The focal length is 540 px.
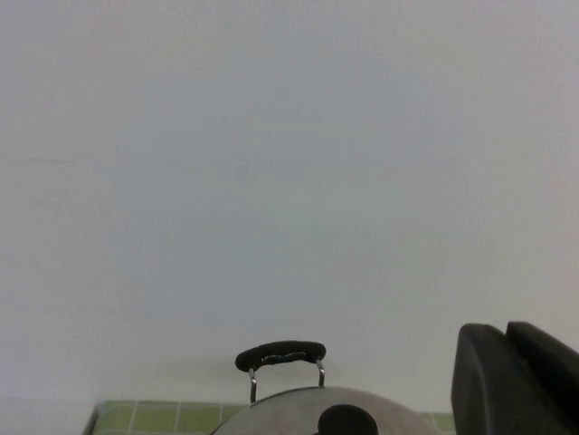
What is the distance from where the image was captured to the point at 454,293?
58.3 cm

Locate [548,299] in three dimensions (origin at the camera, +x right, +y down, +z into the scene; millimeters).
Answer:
(279, 79, 585)

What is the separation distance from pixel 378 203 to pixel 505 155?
12.3cm

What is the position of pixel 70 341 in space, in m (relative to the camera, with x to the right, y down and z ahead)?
(-0.237, 0.128, 0.605)

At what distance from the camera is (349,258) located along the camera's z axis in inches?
22.10

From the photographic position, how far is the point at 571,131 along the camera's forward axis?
0.497 meters

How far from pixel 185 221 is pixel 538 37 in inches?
14.05

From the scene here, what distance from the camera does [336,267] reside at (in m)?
0.566

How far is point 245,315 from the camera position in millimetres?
593

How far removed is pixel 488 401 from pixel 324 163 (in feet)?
1.442

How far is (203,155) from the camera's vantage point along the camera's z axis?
51.6 centimetres

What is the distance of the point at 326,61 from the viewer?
47.2 centimetres

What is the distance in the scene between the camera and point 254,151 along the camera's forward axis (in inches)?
20.16

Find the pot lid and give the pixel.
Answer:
[298, 412]

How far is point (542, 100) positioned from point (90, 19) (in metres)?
0.394
